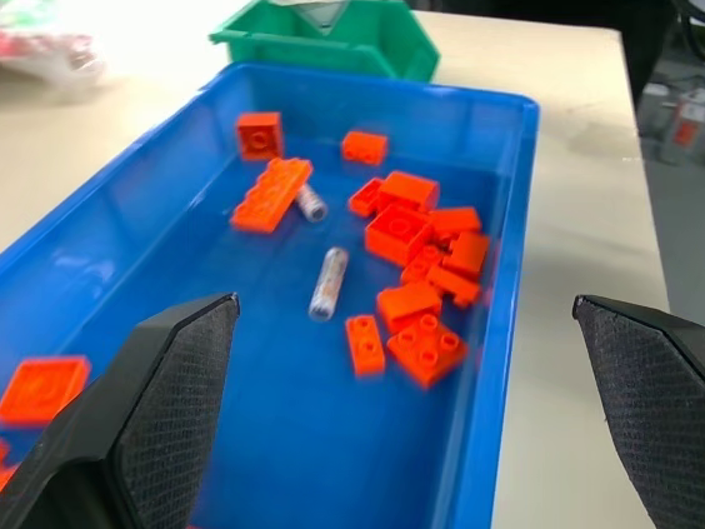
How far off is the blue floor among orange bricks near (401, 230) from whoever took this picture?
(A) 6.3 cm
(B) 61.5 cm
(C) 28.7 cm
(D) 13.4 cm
(C)
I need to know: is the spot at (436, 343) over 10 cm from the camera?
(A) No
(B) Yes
(B)
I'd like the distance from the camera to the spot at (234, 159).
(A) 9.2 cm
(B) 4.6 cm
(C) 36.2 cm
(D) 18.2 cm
(C)
